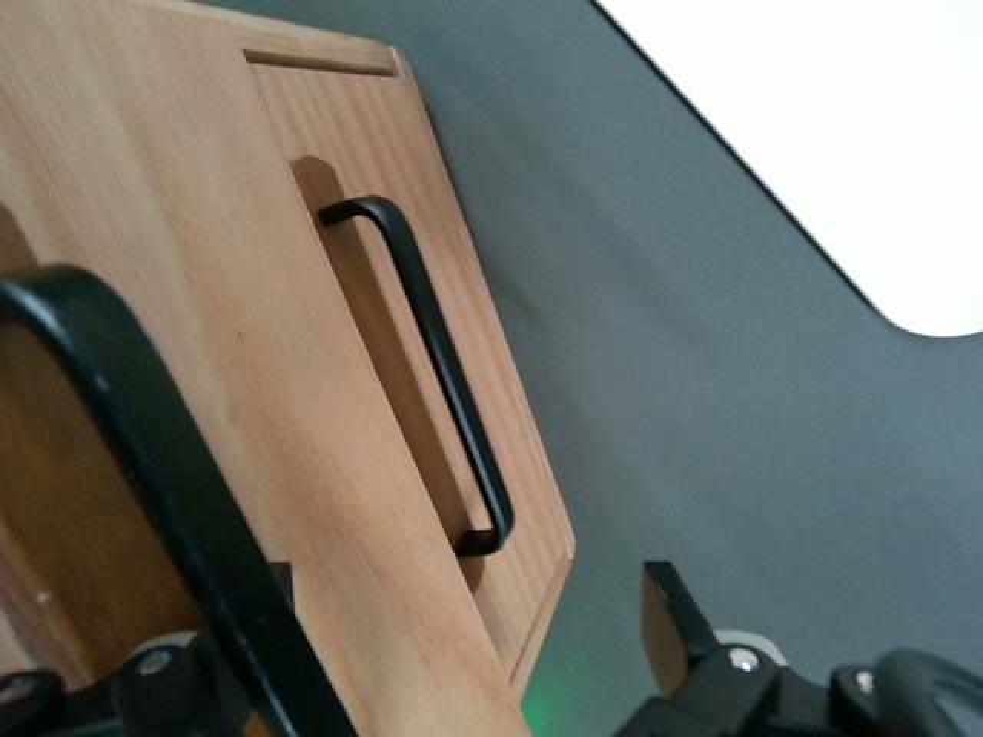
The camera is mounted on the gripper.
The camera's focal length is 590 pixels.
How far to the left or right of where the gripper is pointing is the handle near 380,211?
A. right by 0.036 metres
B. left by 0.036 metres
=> B. left by 0.036 metres
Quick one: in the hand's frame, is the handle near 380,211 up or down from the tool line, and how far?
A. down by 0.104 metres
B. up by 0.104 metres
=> B. up by 0.104 metres
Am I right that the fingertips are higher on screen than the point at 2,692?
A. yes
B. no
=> A. yes
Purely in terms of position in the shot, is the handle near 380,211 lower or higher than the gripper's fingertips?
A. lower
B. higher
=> B. higher
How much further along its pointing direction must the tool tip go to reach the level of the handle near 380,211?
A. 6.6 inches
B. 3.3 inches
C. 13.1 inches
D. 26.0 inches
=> B. 3.3 inches
